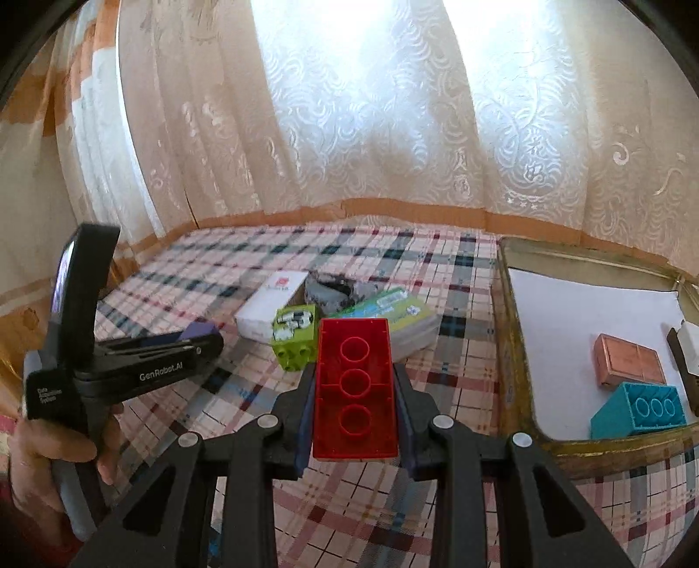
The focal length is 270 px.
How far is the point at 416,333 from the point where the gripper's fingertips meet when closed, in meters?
0.069

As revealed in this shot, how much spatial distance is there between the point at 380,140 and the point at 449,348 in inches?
11.40

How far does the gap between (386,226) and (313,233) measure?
0.110m

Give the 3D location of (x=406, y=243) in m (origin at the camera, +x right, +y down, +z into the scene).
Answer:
(0.069, -0.074, 0.332)

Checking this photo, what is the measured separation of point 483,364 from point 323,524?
0.487 ft

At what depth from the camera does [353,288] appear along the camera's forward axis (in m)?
0.219

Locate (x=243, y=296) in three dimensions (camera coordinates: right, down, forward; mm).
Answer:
(-123, -6, 286)

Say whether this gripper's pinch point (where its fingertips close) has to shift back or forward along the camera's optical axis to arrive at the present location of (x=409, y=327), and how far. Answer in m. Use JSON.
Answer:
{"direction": "forward", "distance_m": 0.052}

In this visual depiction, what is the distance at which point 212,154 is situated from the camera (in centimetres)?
39.5

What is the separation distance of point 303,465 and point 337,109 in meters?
0.397

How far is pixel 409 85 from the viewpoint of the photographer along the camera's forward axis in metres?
0.236

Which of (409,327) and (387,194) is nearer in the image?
(409,327)

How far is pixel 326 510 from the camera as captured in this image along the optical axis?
11.1 centimetres

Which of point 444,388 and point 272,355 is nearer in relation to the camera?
point 444,388

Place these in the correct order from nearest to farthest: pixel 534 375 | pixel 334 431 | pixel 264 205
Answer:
pixel 334 431, pixel 534 375, pixel 264 205

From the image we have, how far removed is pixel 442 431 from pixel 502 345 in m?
0.121

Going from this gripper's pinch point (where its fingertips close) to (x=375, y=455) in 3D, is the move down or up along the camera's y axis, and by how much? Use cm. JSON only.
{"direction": "down", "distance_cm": 2.0}

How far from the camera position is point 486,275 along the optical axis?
10.10 inches

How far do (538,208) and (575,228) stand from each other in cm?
6.4

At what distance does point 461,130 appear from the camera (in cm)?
24.8

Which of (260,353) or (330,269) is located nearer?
(260,353)

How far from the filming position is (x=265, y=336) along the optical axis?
0.211 m

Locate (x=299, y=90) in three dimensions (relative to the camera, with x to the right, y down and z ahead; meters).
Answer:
(-0.073, -0.286, 0.276)

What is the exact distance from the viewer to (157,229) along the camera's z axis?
53.9 cm

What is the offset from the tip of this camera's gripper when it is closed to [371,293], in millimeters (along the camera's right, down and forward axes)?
(14, -43, 90)

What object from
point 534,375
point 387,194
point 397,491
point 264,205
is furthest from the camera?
point 264,205

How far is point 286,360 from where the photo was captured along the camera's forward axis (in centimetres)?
18.6
